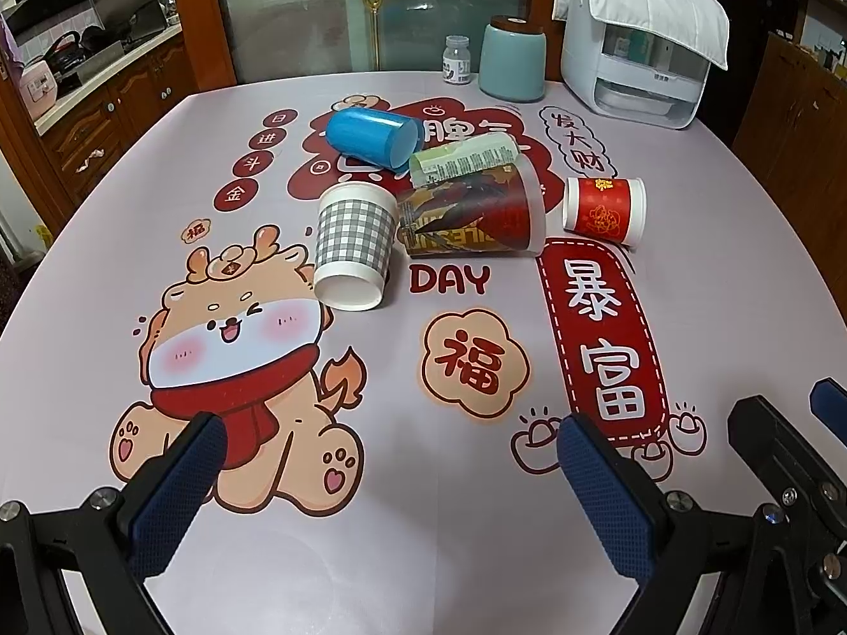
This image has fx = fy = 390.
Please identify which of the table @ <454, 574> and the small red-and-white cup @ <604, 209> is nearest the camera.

the table

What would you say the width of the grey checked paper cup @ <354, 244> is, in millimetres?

58 millimetres

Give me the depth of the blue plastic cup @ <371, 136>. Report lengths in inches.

16 inches

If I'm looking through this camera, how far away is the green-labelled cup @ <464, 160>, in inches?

14 inches

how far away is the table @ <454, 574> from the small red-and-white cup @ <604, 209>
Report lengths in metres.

0.32 metres

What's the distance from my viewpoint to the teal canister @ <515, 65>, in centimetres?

51 centimetres

